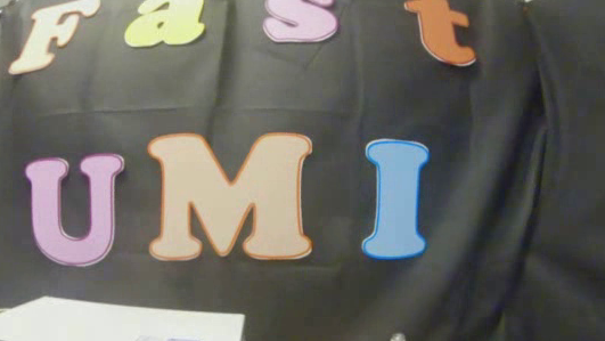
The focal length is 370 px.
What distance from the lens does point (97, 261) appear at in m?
0.723

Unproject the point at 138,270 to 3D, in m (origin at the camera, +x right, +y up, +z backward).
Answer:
(-0.370, -0.248, -0.730)

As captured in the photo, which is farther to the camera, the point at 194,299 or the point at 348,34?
the point at 348,34

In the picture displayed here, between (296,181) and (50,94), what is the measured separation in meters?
0.695

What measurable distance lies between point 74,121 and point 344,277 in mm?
784

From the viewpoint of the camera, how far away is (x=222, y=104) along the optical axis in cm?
81.9

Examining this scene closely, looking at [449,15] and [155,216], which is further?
[449,15]

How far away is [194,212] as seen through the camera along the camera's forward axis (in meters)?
0.764

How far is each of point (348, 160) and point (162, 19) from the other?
0.645 meters

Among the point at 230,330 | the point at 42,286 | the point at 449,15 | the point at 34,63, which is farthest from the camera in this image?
the point at 449,15

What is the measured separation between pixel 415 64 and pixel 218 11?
52.7 centimetres

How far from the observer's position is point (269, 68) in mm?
850

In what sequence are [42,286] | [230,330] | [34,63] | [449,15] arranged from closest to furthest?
[230,330] < [42,286] < [34,63] < [449,15]

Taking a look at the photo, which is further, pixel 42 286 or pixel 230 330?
pixel 42 286

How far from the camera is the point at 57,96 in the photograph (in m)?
0.779

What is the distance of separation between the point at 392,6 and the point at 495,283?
88.7 centimetres

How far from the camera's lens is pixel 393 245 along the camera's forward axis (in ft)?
2.636

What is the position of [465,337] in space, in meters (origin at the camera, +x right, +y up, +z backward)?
(0.447, -0.460, -0.791)

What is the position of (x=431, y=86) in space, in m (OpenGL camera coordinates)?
(0.335, 0.259, -0.885)

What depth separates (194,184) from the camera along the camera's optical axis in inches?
30.47

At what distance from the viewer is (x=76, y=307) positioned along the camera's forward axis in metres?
0.509

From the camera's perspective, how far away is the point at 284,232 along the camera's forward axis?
0.778 metres

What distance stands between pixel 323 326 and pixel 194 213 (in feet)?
1.354
